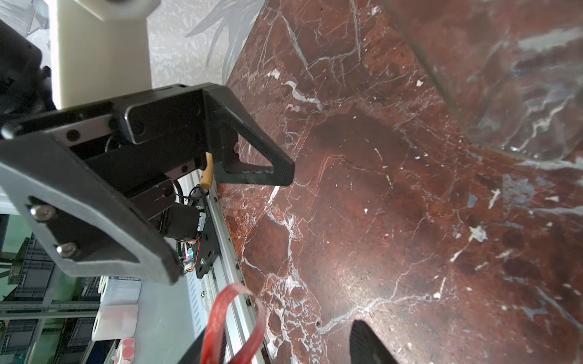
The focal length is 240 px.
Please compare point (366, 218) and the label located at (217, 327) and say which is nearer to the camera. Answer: label located at (217, 327)
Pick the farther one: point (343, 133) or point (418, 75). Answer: point (343, 133)
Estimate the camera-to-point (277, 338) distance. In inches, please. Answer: 10.0
